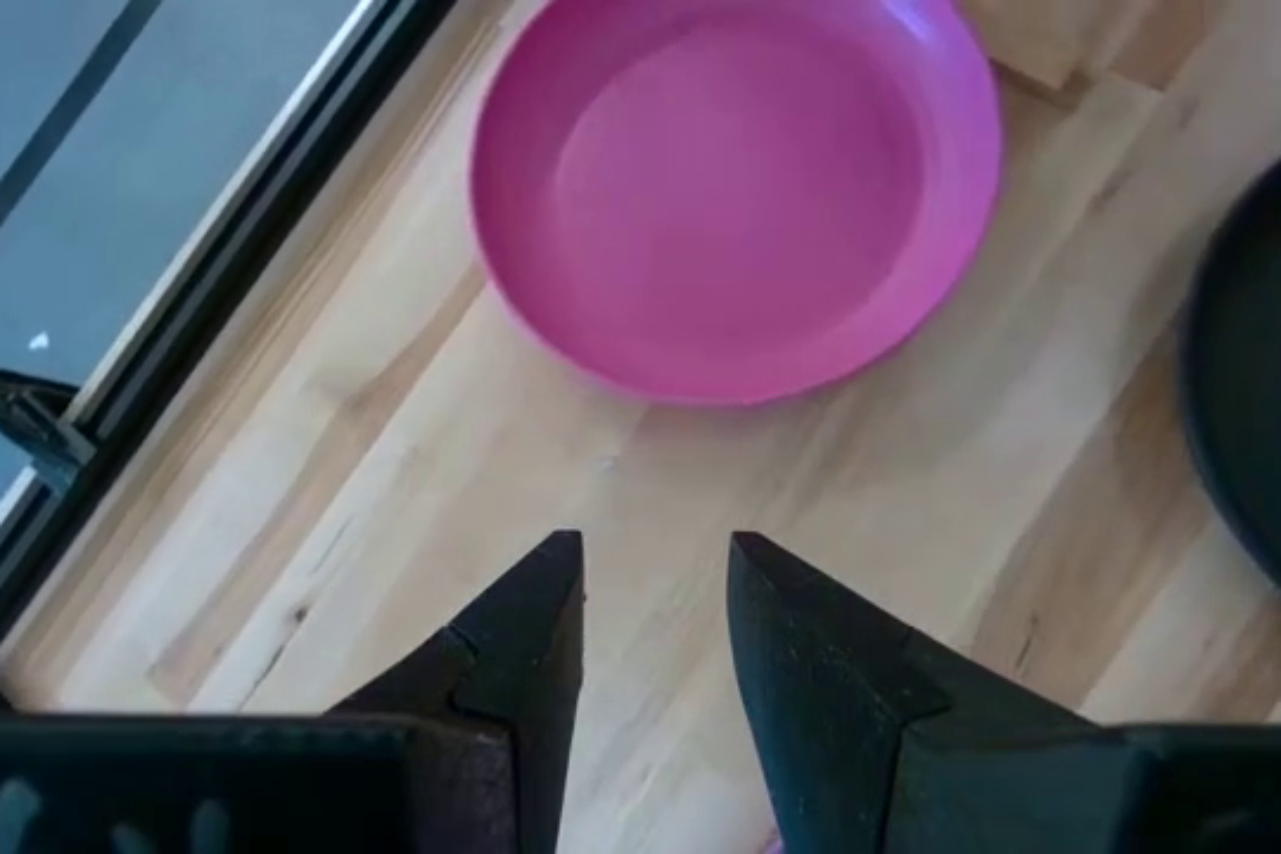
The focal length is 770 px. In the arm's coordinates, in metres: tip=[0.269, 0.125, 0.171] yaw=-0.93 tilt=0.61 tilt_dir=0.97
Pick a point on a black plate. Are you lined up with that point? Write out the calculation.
Black plate: at (1267, 316)
Spot straight below the gripper: (734, 592)
Offset right in the image: about 0.180 m
Offset up in the image: about 0.087 m
Image right, in the arm's axes = (cos(yaw), sin(yaw)) = (cos(-0.93), sin(-0.93)) = (0.598, -0.802)
Image up, in the arm's axes = (-sin(yaw), cos(yaw)) = (0.802, 0.598)
Move = offset right * image right + offset up * image up = 0.180 * (0.598, -0.802) + 0.087 * (0.802, 0.598) = (0.177, -0.092) m
New position = tip + move = (0.269, 0.125) + (0.177, -0.092) = (0.446, 0.033) m
Length of the move = sqrt(0.177^2 + (-0.092)^2) = 0.199 m
Lined up (within 0.02 m)? 0.199 >= 0.02, so no
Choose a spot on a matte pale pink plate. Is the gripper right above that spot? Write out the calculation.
Matte pale pink plate: at (741, 145)
Spot straight below the gripper: (734, 592)
Offset right in the image: about 0.011 m
Offset up in the image: about 0.174 m
Image right, in the arm's axes = (cos(yaw), sin(yaw)) = (cos(-0.93), sin(-0.93)) = (0.598, -0.802)
Image up, in the arm's axes = (-sin(yaw), cos(yaw)) = (0.802, 0.598)
Move = offset right * image right + offset up * image up = 0.011 * (0.598, -0.802) + 0.174 * (0.802, 0.598) = (0.146, 0.095) m
New position = tip + move = (0.269, 0.125) + (0.146, 0.095) = (0.415, 0.220) m
Length of the move = sqrt(0.146^2 + 0.095^2) = 0.174 m
Lined up (within 0.02 m)? 0.174 >= 0.02, so no
